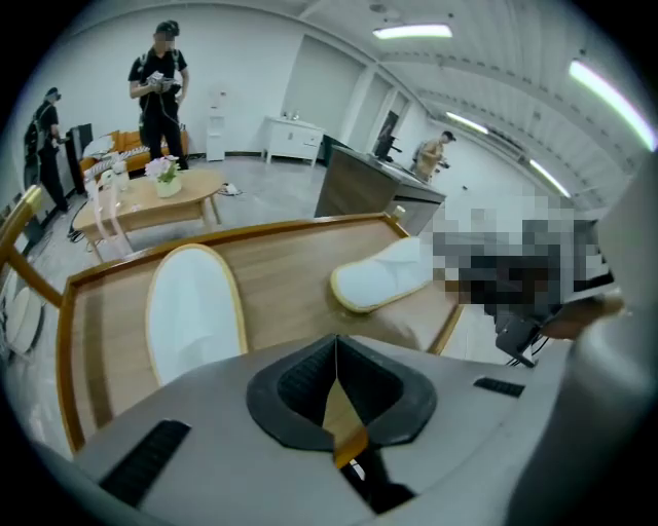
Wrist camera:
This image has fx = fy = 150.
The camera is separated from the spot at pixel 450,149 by 3.593 m.
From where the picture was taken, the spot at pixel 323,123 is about 2.697 m away.
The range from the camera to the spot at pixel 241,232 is 0.199 m.
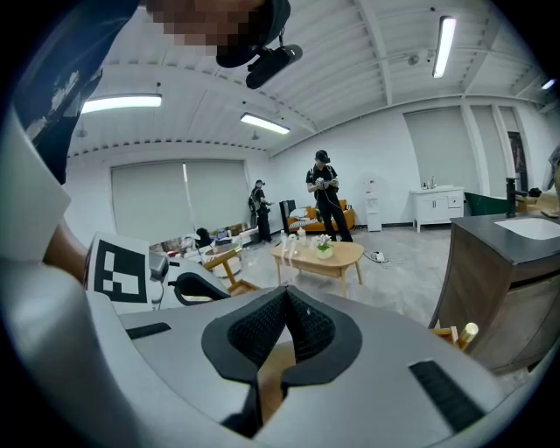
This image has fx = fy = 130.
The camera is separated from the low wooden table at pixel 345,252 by 1.039 m.
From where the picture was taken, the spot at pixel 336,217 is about 1.923 m away.
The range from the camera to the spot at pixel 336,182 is 1.778 m.
